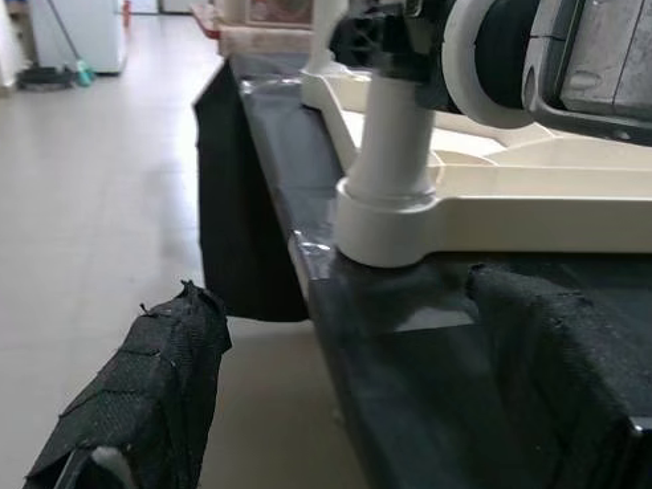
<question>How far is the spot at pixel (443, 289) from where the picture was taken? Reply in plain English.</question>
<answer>Looking through the camera, the spot at pixel (443, 289) is about 28.0 cm away.</answer>
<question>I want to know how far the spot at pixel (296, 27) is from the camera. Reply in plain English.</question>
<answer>The camera is separated from the spot at pixel (296, 27) by 110.2 cm.</answer>
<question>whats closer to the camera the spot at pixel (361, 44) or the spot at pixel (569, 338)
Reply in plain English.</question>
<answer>Measured from the camera, the closer of the spot at pixel (361, 44) and the spot at pixel (569, 338) is the spot at pixel (569, 338).</answer>
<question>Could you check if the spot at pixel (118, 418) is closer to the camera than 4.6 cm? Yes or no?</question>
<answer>no</answer>
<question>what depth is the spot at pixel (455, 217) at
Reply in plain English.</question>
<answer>From the viewpoint of this photo, the spot at pixel (455, 217) is 29.0 cm away.</answer>
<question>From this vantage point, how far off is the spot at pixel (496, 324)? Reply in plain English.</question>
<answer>The camera is separated from the spot at pixel (496, 324) by 9.3 cm.</answer>
